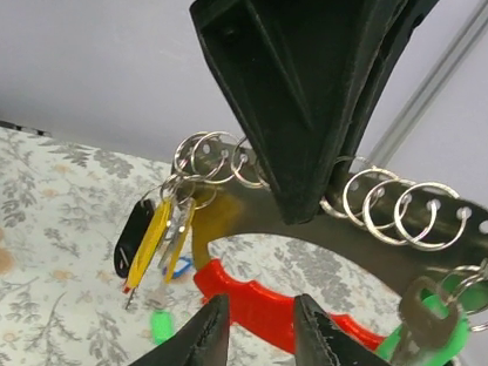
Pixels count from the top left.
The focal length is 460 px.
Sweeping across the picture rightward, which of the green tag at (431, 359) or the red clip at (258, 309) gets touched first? the red clip
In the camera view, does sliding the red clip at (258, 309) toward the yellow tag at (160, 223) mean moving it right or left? left
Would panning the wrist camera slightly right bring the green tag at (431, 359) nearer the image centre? yes
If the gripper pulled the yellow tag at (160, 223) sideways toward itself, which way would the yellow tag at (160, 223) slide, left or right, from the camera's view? right
